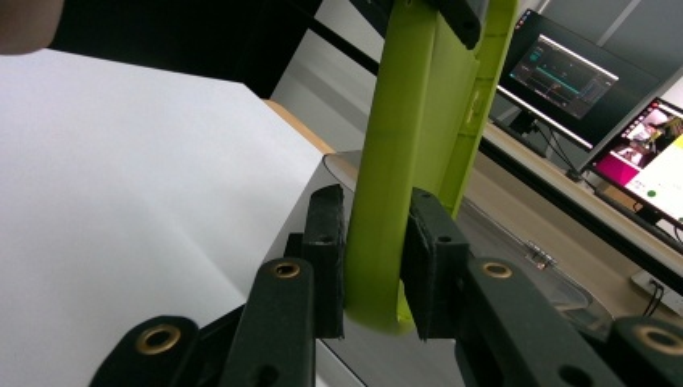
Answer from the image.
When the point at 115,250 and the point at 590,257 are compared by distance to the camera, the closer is the point at 115,250.
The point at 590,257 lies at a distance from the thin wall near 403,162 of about 146.2 centimetres.
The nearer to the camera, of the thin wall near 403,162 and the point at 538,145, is the thin wall near 403,162.
